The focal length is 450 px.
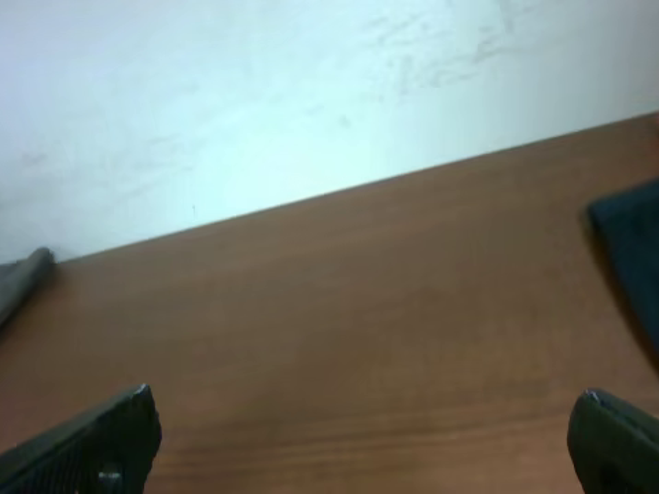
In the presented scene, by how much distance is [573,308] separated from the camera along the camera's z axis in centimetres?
35.9

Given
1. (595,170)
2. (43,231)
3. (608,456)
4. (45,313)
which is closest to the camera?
(608,456)

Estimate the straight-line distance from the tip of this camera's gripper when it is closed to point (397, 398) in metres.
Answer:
0.273

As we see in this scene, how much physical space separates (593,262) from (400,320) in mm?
186

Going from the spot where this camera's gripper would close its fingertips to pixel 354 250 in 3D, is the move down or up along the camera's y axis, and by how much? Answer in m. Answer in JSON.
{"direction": "up", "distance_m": 0.030}

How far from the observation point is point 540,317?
0.363 metres

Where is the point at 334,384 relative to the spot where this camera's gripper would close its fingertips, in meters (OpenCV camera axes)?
(-0.002, 0.084, 0.289)

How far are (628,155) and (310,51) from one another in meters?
0.410

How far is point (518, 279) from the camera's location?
0.406 metres

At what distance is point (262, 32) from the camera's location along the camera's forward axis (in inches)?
22.03

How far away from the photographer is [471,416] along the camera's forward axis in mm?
316

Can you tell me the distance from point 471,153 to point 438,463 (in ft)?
1.475

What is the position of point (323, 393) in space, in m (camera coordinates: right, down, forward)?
(-0.004, 0.125, 0.381)

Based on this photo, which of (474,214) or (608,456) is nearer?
(608,456)

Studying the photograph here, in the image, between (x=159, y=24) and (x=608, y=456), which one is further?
(x=159, y=24)

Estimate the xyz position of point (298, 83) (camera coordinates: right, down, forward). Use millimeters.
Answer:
(-39, -216, 591)

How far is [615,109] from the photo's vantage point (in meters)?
0.567

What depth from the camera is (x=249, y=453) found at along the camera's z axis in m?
0.359

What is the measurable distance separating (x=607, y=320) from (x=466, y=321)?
11.2 centimetres

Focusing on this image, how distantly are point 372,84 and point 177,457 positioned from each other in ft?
1.562

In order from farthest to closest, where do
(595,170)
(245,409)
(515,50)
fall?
(515,50) > (595,170) > (245,409)

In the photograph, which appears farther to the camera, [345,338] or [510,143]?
[510,143]

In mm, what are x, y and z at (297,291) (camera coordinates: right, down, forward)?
(-35, 50, 506)

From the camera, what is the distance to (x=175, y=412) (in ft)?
1.390

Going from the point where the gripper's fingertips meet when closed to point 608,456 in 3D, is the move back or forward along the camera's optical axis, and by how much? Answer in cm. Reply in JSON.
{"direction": "back", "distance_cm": 1.7}

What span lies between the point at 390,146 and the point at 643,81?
34.0 centimetres

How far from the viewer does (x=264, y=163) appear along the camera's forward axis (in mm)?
660
